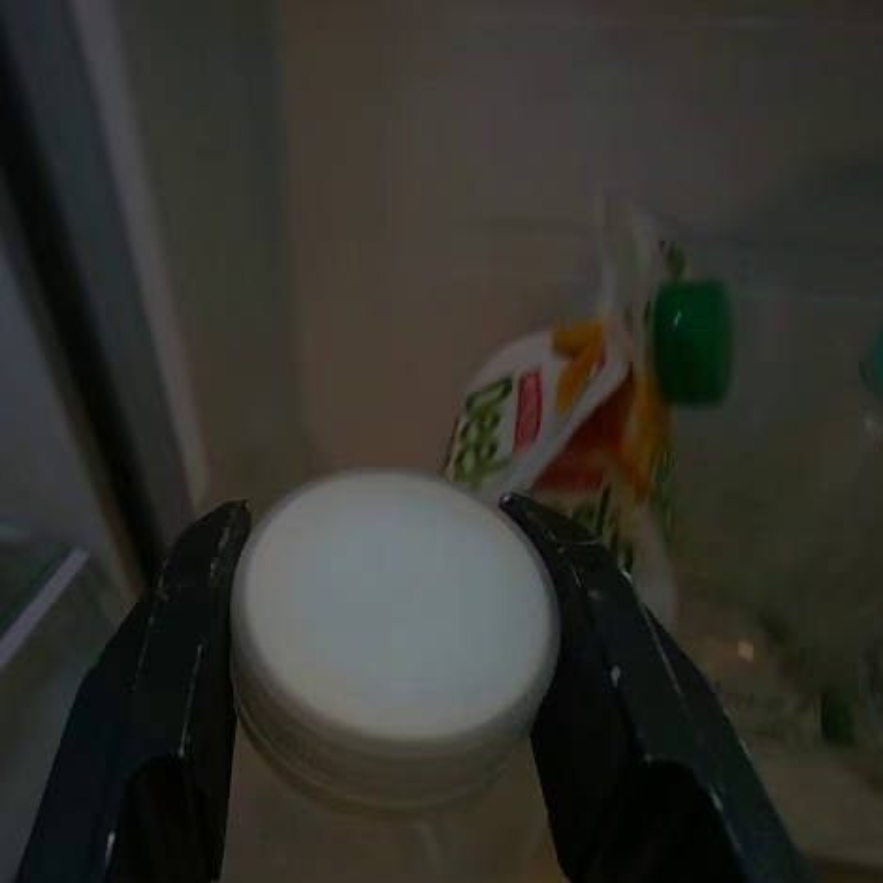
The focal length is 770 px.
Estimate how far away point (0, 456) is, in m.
0.40
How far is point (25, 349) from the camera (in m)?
0.34
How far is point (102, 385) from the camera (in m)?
0.34
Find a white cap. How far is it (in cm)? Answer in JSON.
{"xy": [394, 620], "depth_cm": 8.0}
